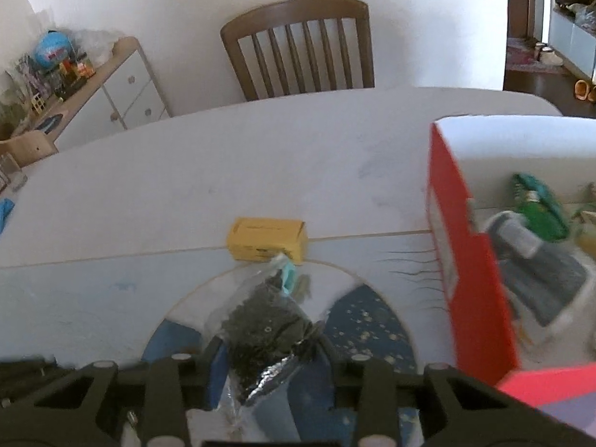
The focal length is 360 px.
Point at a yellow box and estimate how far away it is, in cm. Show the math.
Pixel: (255, 239)
Opposite edges: (227, 237), (307, 242)
Span in pixels = √((307 − 227)² + (242 − 237)²) = 80 px
Actual span ≈ 7.6 cm
Depth = focal length × actual span ÷ span in pixels = 360 × 7.6 ÷ 80 = 34.2 cm
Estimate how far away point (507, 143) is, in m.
0.259
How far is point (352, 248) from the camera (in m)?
0.339
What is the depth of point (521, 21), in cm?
190.9
